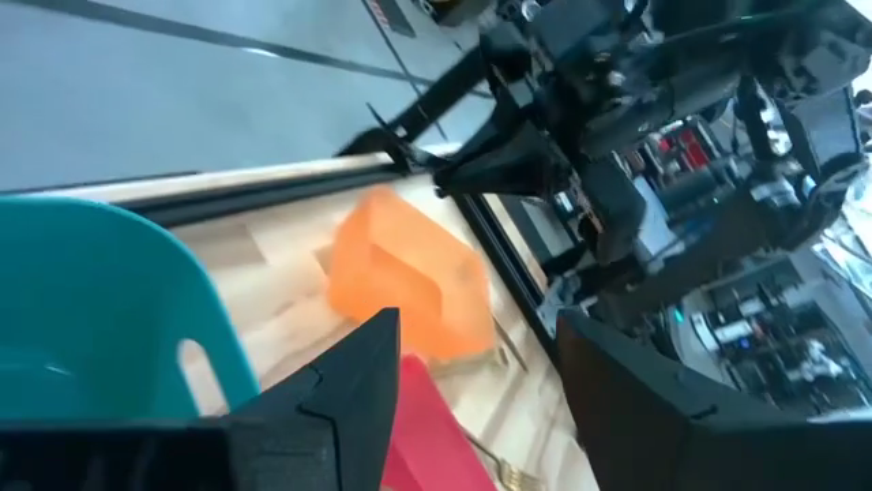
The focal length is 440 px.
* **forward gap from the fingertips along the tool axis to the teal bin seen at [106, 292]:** 90 mm
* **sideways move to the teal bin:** left by 168 mm
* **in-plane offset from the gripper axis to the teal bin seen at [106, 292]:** left by 168 mm, down by 34 mm
